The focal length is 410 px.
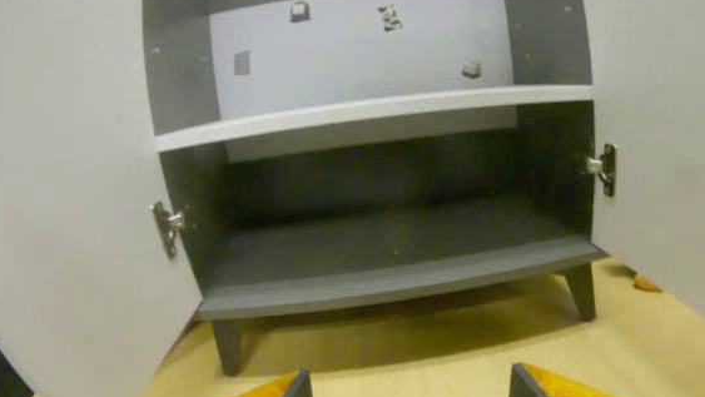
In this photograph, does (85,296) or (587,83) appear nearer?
(85,296)

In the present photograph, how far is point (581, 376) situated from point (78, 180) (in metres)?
0.480

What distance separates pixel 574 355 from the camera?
354 mm

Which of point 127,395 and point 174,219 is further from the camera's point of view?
point 174,219

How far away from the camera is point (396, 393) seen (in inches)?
14.53

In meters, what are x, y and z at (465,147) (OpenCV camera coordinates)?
(0.169, -0.089, 0.582)

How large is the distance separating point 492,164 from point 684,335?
0.398 m

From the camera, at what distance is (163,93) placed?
404mm

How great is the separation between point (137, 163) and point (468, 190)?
46.2 centimetres

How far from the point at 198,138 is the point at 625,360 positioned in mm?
495

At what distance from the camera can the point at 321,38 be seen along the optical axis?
22.40 inches

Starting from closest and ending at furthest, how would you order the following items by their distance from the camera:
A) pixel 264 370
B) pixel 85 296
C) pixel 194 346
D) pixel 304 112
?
pixel 85 296 < pixel 304 112 < pixel 264 370 < pixel 194 346

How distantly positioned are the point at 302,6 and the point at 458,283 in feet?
1.642

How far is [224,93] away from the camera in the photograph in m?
0.597

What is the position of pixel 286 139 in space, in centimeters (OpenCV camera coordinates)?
(-10.0, -9.8, 58.2)

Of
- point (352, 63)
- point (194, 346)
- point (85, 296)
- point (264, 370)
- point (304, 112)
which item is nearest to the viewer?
point (85, 296)

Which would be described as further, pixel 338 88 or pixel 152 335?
pixel 338 88

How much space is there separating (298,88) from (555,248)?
0.449 m

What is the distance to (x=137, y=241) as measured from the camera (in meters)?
0.296

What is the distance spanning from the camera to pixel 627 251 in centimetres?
30.5

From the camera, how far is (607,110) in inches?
12.46

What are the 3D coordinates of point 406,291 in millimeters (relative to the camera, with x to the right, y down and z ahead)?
(49, 99, 363)

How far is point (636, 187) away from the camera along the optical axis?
0.288 m
